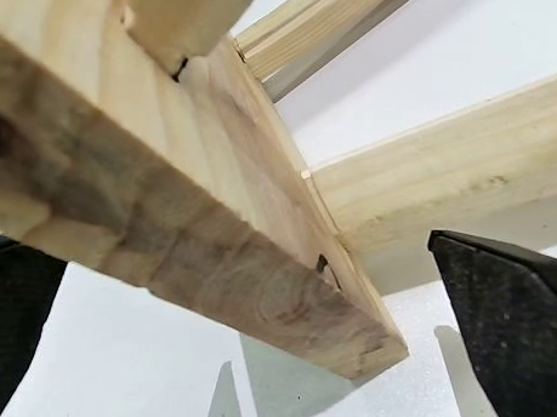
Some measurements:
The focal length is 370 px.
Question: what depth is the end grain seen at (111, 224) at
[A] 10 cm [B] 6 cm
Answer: [B] 6 cm

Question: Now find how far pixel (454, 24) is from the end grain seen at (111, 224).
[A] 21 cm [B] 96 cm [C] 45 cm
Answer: [A] 21 cm

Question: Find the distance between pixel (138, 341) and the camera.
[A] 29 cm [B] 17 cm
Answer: [B] 17 cm

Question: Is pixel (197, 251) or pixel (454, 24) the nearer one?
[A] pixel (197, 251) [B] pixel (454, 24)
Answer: [A] pixel (197, 251)

